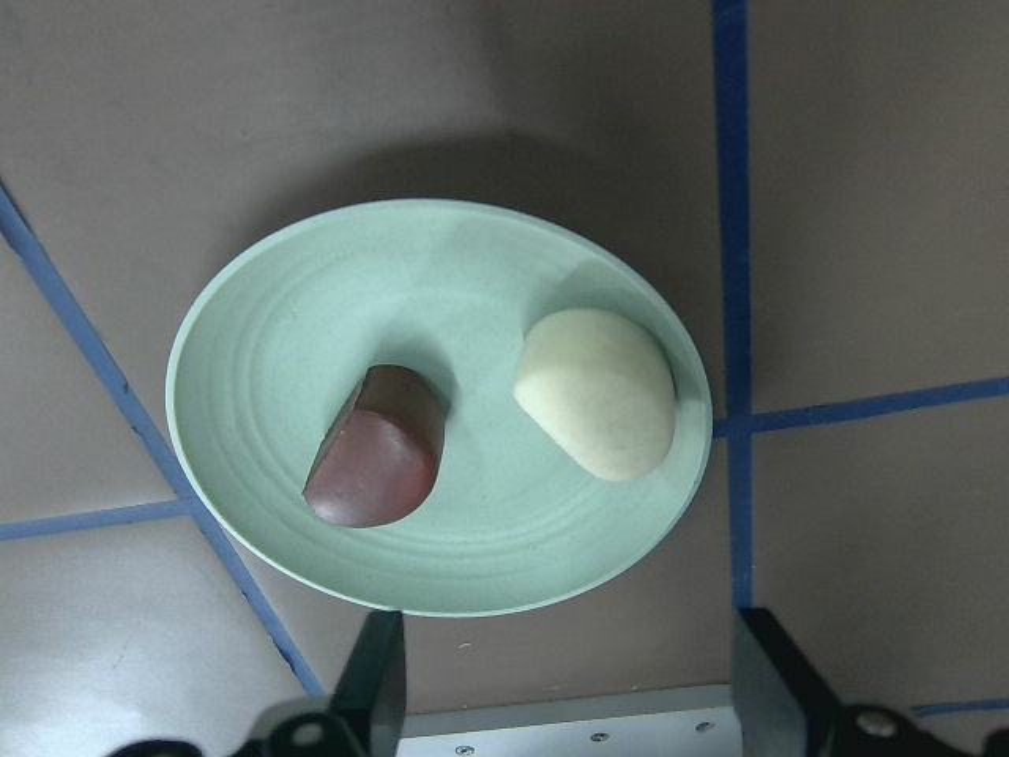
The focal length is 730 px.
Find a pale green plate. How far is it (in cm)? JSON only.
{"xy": [435, 287], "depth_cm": 25.6}
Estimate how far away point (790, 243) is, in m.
0.25
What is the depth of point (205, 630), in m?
0.38
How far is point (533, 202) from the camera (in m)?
0.24
